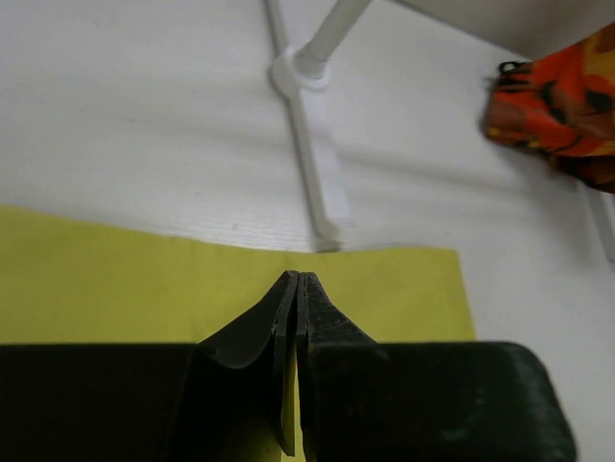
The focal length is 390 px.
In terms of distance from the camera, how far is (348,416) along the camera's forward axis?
0.099 ft

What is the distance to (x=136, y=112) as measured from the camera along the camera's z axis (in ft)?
1.06

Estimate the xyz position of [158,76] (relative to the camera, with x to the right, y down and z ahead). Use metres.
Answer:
(-0.132, -0.138, 0.343)

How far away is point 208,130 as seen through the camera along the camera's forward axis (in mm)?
347

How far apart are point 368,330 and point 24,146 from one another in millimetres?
299

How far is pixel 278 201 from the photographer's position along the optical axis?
1.156 ft

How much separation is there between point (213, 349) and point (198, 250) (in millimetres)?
232

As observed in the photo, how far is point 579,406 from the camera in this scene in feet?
1.41

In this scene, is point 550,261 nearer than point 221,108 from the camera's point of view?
No

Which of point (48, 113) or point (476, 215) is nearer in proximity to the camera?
point (48, 113)

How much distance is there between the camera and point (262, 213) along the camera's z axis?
13.42 inches

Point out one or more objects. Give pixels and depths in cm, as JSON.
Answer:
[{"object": "yellow cloth", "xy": [113, 280], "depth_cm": 26.3}]

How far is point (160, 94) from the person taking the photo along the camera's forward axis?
33.8 centimetres

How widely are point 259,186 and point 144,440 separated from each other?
0.33 meters

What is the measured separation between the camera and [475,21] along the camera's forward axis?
25.14 inches

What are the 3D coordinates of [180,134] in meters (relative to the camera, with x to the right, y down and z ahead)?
(-0.110, -0.083, 0.333)

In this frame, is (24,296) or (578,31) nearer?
(24,296)

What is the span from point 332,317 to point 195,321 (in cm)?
20.7
